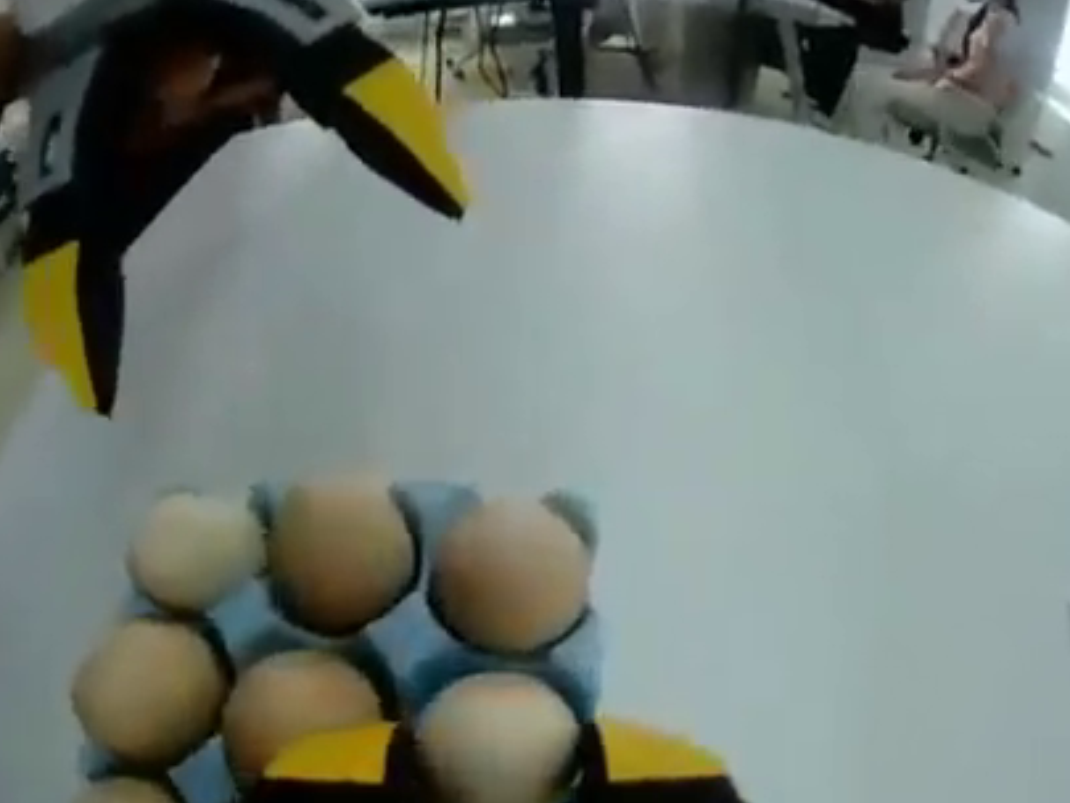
camera range to the egg seen at (x=508, y=582) = 5 inches
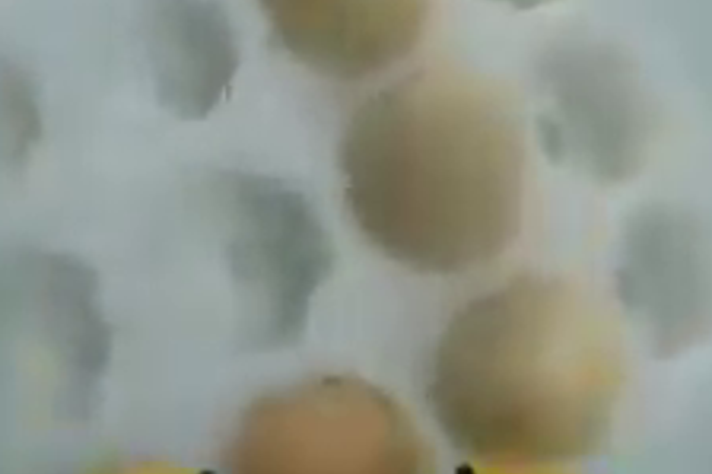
camera range to the tan egg seen at (x=437, y=144) = 6 inches
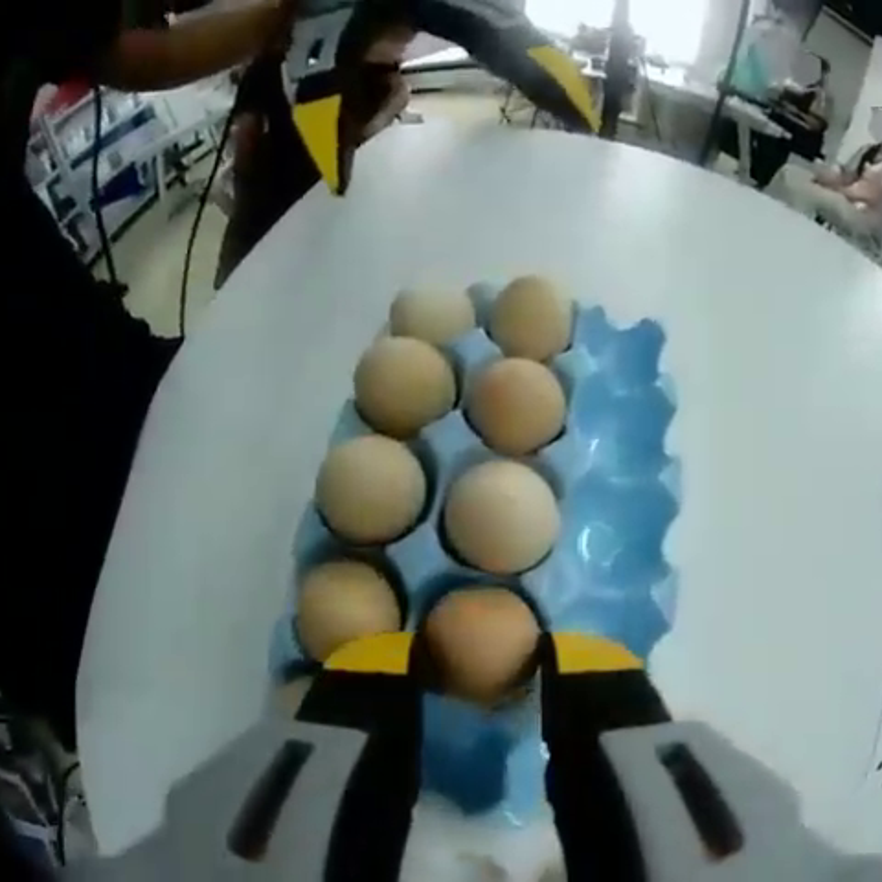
camera range to the smooth brown egg seen at (x=350, y=605) = 4 inches
